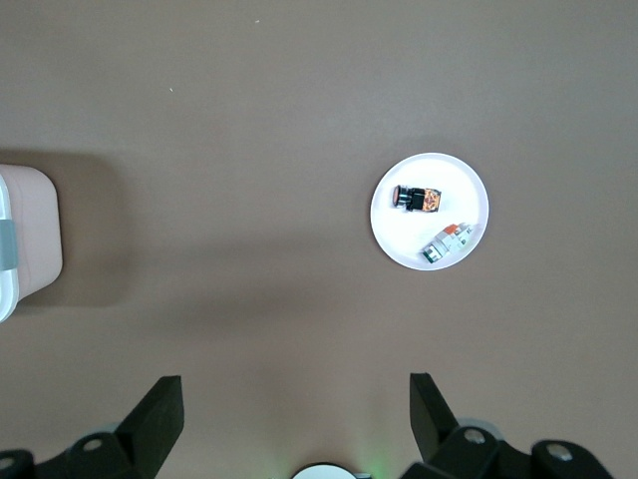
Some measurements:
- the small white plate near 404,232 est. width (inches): 7.3
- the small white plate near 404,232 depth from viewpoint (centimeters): 62.4
